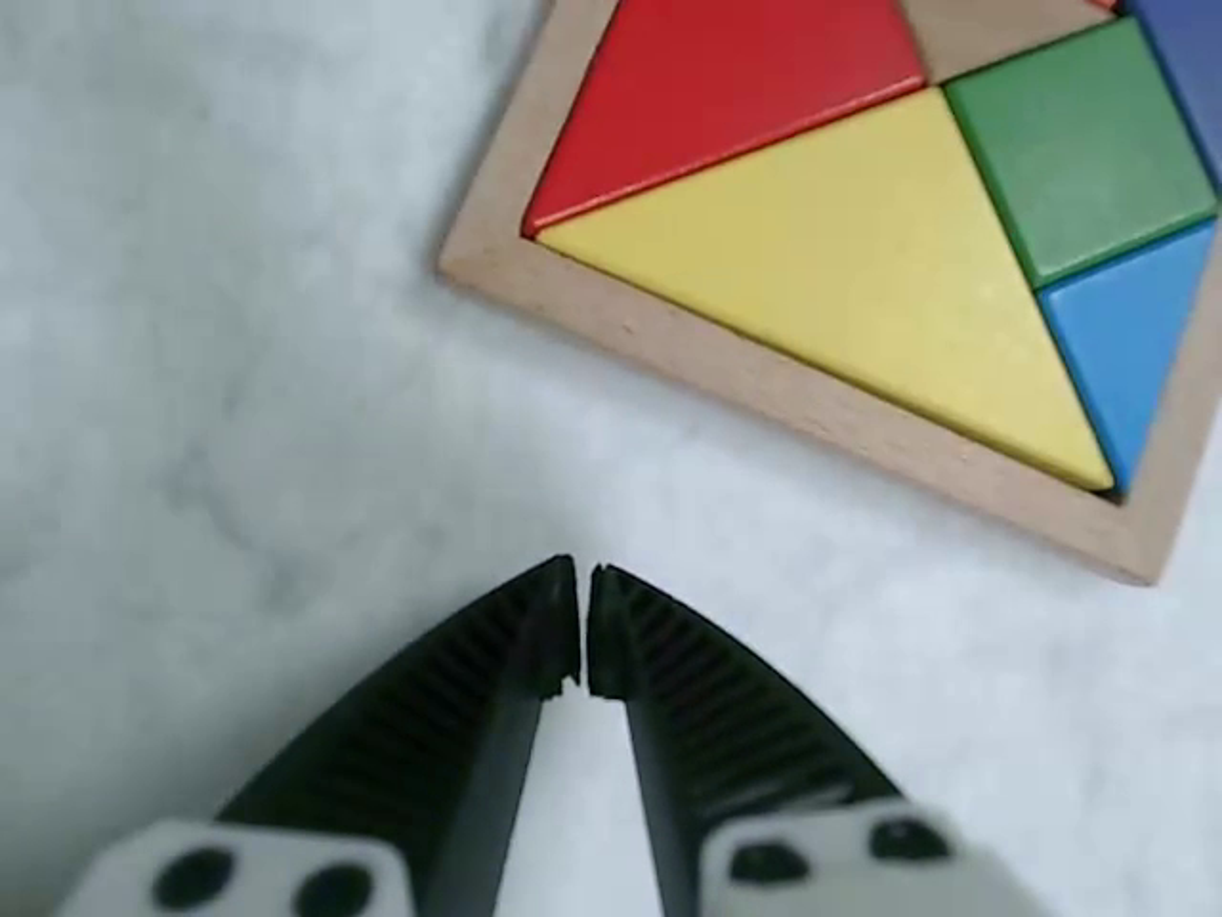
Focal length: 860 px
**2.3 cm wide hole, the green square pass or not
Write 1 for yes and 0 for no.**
0

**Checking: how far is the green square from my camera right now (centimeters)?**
14.7 cm

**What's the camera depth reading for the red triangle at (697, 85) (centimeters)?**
14.5 cm

